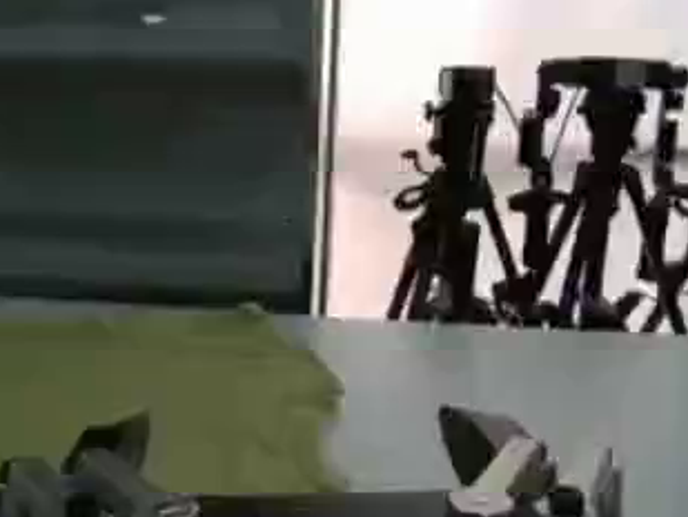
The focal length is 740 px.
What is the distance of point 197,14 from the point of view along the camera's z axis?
1484 mm

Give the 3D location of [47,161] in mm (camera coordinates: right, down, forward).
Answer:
(-626, -204, 1514)

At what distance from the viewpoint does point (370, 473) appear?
44.6 cm

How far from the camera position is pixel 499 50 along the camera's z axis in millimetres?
1658

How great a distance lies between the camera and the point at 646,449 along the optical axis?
1.652ft

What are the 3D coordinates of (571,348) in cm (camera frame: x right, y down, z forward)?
(20.6, 8.3, 69.2)

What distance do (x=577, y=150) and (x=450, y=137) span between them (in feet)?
0.83

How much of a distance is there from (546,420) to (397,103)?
1.18 m

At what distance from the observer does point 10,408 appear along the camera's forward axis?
1.626 ft

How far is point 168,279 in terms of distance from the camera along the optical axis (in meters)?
1.19

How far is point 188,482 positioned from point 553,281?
3.437 feet

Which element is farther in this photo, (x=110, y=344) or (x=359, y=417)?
(x=110, y=344)

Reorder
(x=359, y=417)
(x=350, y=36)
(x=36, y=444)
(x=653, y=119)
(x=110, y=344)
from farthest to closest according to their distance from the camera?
1. (x=350, y=36)
2. (x=653, y=119)
3. (x=110, y=344)
4. (x=359, y=417)
5. (x=36, y=444)

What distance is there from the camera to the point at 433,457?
468 millimetres

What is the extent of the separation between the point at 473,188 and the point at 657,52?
75.9cm

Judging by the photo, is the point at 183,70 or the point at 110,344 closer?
the point at 110,344

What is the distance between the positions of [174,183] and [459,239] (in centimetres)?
63.9

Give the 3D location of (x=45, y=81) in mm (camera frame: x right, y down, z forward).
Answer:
(-618, -365, 1486)

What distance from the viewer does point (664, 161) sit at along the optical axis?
138.5 cm

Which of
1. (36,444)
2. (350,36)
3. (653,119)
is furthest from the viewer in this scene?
(350,36)

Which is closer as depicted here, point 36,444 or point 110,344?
point 36,444

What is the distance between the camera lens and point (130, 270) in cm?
119.2

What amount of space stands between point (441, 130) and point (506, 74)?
1.527 ft
